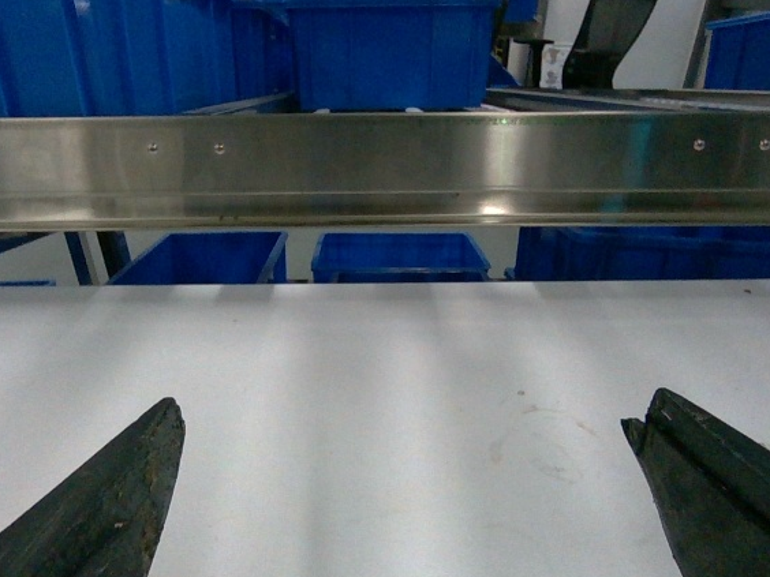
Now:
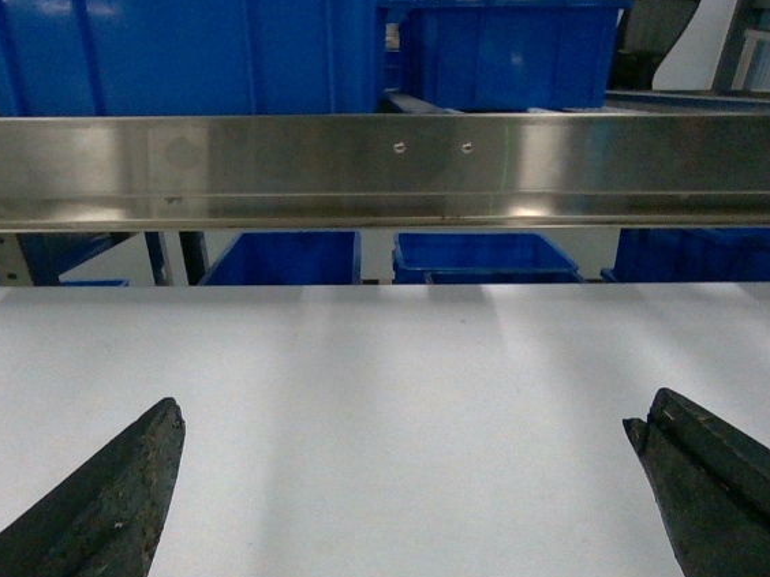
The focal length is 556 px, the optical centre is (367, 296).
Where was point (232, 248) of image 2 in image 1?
[155, 249]
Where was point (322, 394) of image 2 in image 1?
[54, 391]
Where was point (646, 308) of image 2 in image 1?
[428, 306]
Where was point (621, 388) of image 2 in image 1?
[352, 384]
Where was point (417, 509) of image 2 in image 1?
hidden
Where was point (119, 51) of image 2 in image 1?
out of view
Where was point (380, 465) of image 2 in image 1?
[64, 459]
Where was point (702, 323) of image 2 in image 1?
[476, 321]
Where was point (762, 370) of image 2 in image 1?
[506, 367]
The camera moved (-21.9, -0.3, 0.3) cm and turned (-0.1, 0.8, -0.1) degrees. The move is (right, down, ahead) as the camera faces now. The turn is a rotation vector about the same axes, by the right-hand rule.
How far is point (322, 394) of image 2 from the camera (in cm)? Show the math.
In image 1: (54, 391)
Lens distortion: small
With the camera's turn undone = (54, 391) rotated by (0.1, -0.8, 0.1) degrees = (44, 390)
Disparity in x = 44 - 322 = -278 px
Pixels from centre = 44 - 367 = -323 px
Depth = (focal length × move right - pixels from centre × move ahead) / disparity = (556 × (-21.9) - (-323) × 0.3) / (-278) = (-12176.4 - (-96.9)) / (-278) = -12079.5 / (-278) = 43.5 cm
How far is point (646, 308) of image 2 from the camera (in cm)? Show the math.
In image 1: (428, 306)
Lens distortion: small
With the camera's turn undone = (428, 306) rotated by (0.1, -0.8, 0.1) degrees = (420, 305)
Disparity in x = 420 - 646 = -226 px
Pixels from centre = 420 - 367 = 53 px
Depth = (focal length × move right - pixels from centre × move ahead) / disparity = (556 × (-21.9) - 53 × 0.3) / (-226) = (-12176.4 - 15.9) / (-226) = -12192.3 / (-226) = 53.9 cm
